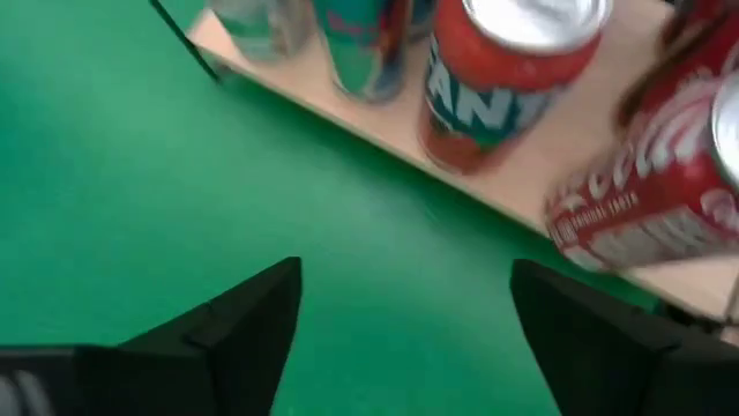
[INFO] camera-to-spot at (331, 380) distance: 0.253 m
[INFO] distance camera to the spot at (550, 22): 0.129 m
[INFO] the spot at (281, 392) distance to camera: 0.252 m
[INFO] the spot at (670, 250) z-depth: 0.159 m
